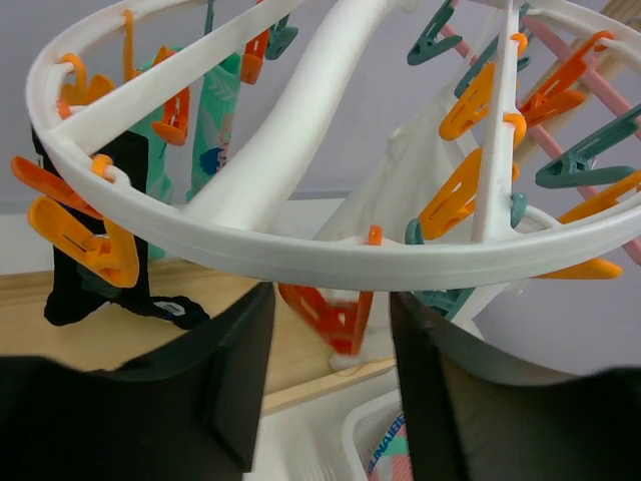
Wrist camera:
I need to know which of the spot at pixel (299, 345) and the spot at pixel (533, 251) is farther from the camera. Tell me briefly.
The more distant is the spot at pixel (299, 345).

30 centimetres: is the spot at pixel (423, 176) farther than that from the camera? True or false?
true

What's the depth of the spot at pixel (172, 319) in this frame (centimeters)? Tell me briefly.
It's 50.6 centimetres away.

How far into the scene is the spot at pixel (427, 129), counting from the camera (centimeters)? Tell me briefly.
Close to 46.5 centimetres.

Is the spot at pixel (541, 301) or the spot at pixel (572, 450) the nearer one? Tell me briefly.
Going with the spot at pixel (572, 450).

